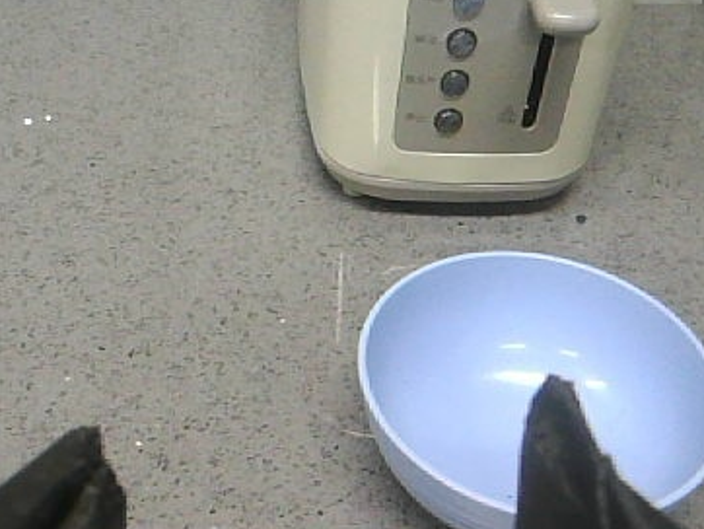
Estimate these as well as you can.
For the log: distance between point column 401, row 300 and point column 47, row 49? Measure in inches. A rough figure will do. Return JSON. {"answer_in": 14}
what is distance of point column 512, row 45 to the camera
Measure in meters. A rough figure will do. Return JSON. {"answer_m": 0.44}
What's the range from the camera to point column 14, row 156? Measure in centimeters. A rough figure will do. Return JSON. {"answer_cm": 53}
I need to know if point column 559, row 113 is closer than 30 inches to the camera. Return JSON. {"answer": true}
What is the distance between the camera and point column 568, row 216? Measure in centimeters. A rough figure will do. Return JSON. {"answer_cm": 52}
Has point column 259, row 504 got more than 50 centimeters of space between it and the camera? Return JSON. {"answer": false}
